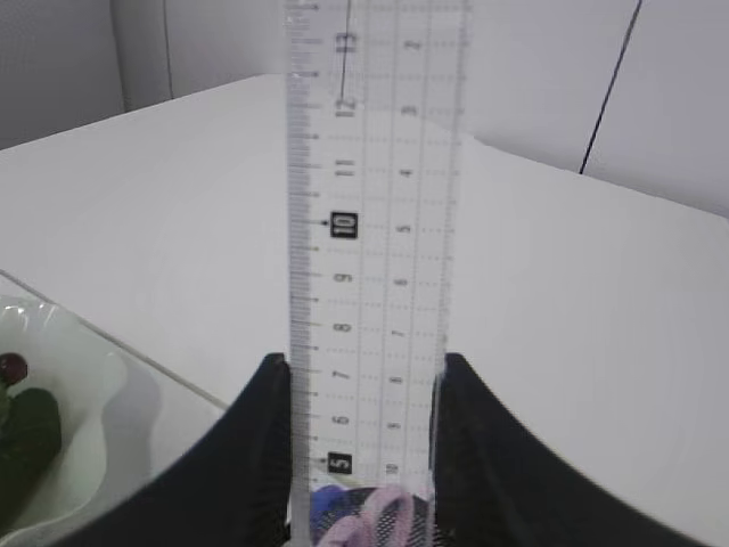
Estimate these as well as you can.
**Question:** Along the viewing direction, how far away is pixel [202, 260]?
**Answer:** 51.6 centimeters

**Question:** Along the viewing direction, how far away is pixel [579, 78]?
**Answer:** 74.4 centimeters

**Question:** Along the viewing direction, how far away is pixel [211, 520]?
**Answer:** 6.4 centimeters

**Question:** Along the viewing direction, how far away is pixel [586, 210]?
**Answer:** 67.6 centimeters

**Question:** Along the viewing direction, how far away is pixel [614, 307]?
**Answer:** 51.3 centimeters

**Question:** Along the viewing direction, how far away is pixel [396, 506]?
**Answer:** 12.6 centimeters

